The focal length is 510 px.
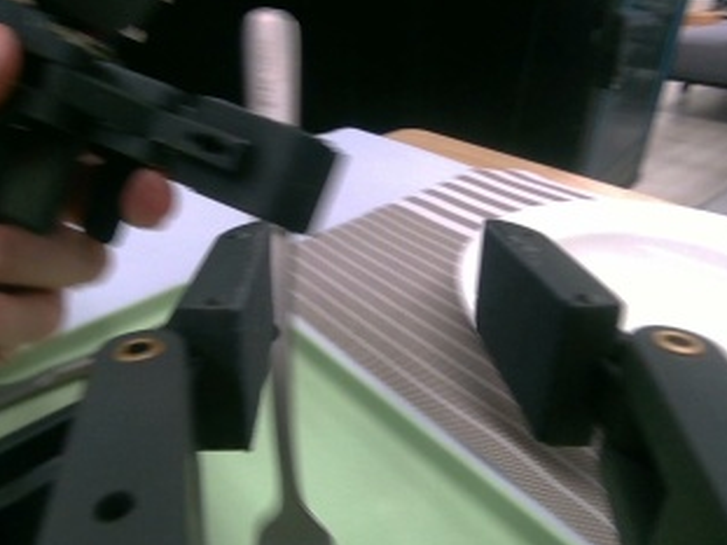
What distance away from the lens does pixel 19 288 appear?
157mm

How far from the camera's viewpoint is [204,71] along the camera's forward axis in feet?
3.381

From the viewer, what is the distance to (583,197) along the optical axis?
17.54 inches

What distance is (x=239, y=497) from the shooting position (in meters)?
0.203

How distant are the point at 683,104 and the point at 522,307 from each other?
3808mm

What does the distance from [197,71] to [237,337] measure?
1080 millimetres

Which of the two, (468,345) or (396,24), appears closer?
(468,345)

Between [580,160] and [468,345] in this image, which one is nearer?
[468,345]

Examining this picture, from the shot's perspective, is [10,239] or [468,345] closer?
[10,239]

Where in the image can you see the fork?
(277, 298)

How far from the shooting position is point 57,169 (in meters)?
0.137

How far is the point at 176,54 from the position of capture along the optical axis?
975 mm

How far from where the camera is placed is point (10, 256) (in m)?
0.144

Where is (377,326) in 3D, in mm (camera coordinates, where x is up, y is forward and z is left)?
(-32, 299, -8)

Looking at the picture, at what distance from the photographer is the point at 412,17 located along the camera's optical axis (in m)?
1.249

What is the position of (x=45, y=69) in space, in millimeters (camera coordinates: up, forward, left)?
(52, 125, 81)

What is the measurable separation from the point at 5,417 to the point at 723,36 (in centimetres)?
327.5

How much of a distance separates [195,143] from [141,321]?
0.203 meters
